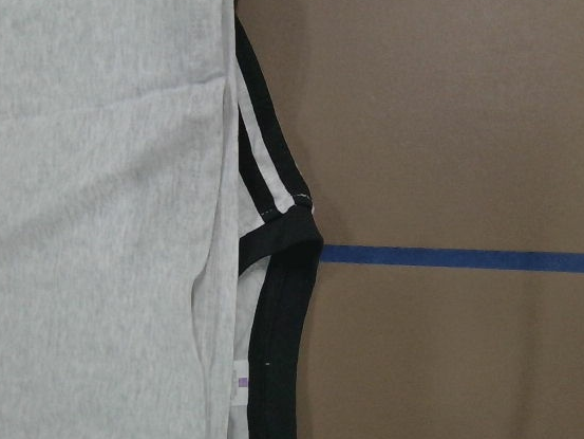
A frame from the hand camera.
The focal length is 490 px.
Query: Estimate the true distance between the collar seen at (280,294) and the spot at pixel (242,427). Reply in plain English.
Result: The collar seen at (280,294) and the spot at pixel (242,427) sit about 3.1 in from each other.
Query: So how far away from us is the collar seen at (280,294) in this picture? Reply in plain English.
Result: The collar seen at (280,294) appears at a camera distance of 10.9 in.
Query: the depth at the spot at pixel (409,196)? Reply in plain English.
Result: The range from the camera to the spot at pixel (409,196) is 10.6 in.
